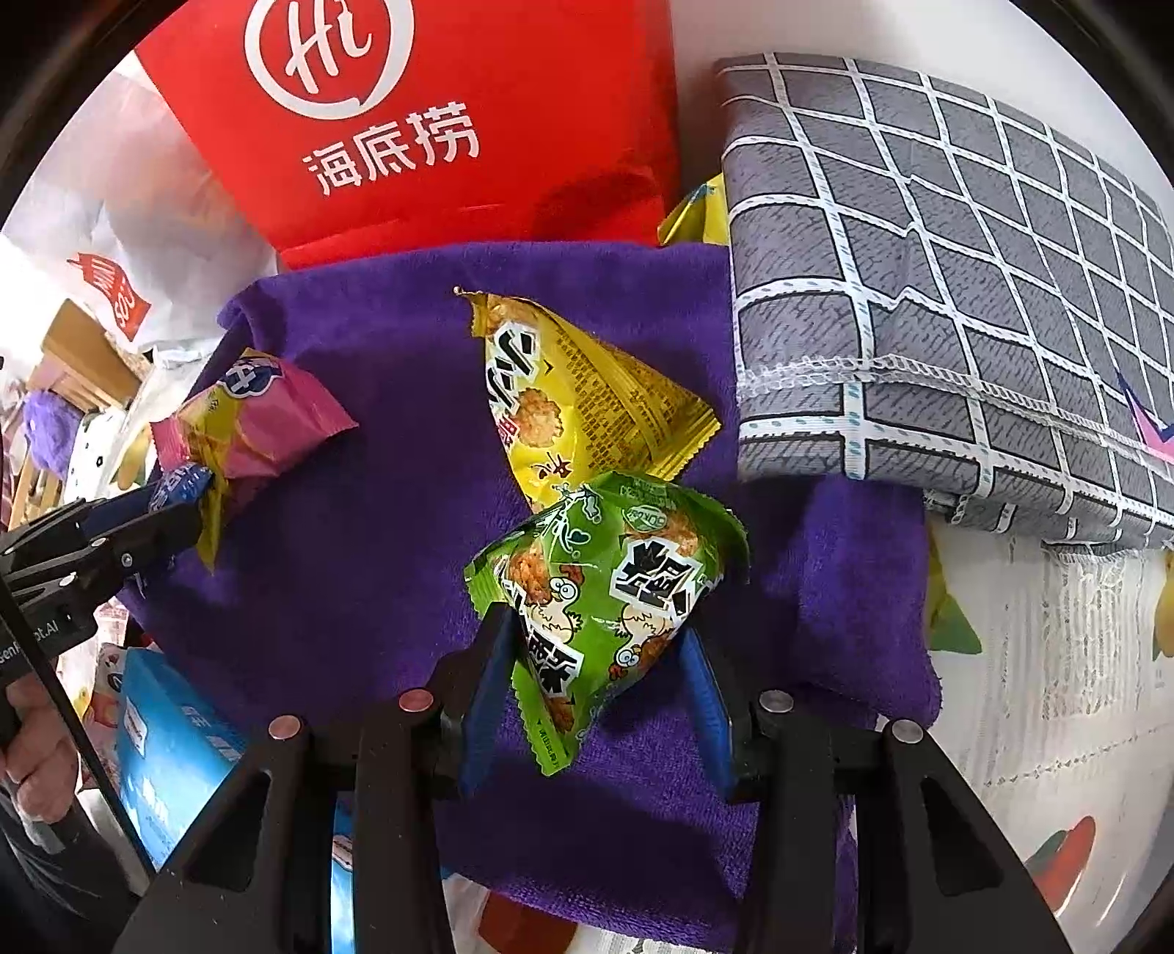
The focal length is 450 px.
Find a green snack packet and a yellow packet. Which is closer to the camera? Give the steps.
Green snack packet: at (605, 574), depth ≈ 9.7 cm
Yellow packet: at (577, 409), depth ≈ 11.9 cm
Depths: 9.7 < 11.9
Answer: green snack packet
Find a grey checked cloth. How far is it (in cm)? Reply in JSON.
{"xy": [952, 286], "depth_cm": 10.2}
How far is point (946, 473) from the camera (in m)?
0.089
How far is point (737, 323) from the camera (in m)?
0.122
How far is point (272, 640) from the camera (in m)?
0.143
